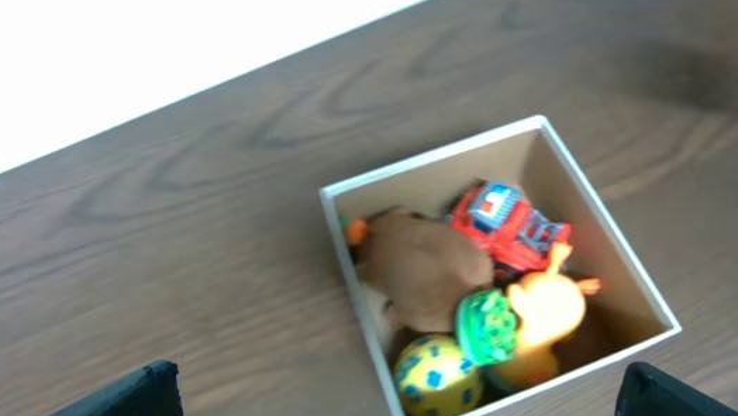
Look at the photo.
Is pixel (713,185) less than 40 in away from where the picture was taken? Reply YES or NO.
YES
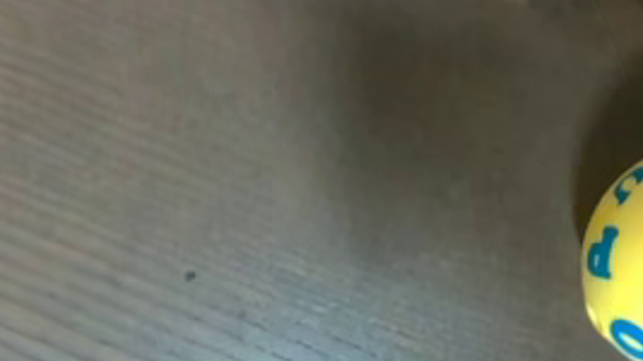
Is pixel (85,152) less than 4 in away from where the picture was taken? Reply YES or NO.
NO
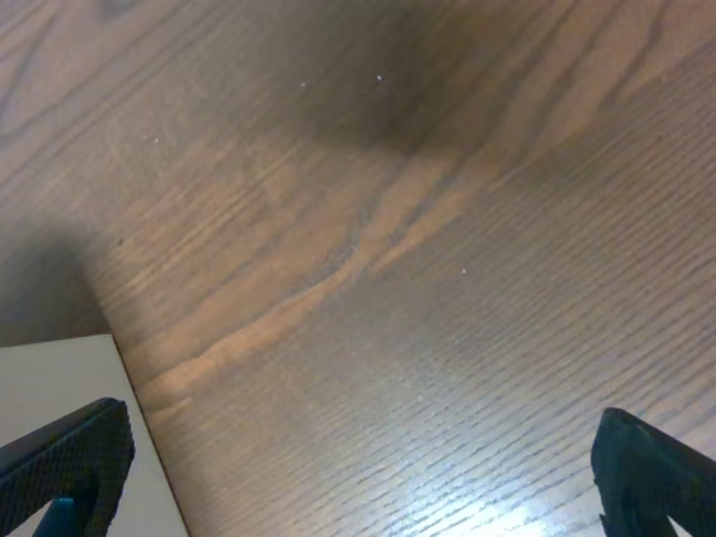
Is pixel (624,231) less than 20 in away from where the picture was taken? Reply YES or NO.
YES
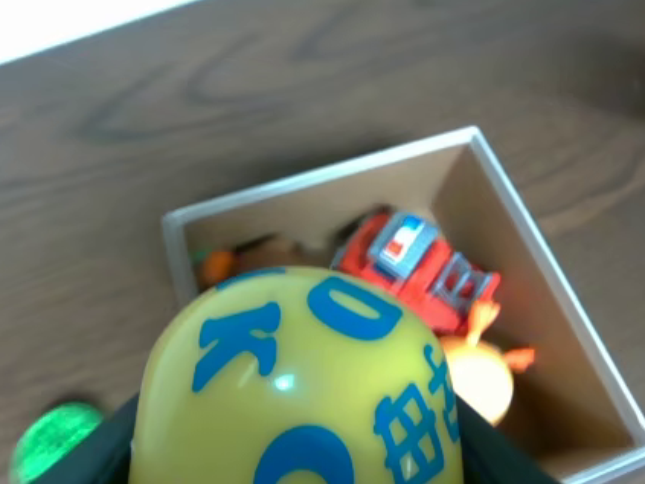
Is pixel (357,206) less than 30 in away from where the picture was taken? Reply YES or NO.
YES
